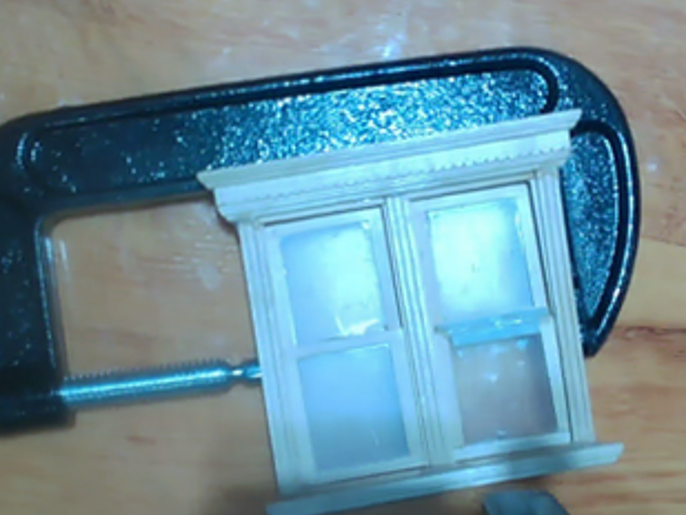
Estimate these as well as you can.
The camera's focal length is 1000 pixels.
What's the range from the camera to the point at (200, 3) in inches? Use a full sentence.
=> Along the camera's viewing axis, the point at (200, 3) is 17.8 inches out.
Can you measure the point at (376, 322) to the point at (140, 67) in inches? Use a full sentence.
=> In the real scene, the point at (376, 322) and the point at (140, 67) are separated by 6.1 inches, point to point.
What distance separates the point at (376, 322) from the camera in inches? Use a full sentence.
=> Seen from the camera, the point at (376, 322) lies at a depth of 17.0 inches.
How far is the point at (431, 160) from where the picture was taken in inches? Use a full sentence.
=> Relative to the camera, the point at (431, 160) sits at a depth of 16.6 inches.
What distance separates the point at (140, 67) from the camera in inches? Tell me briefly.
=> The camera depth at the point at (140, 67) is 17.8 inches.
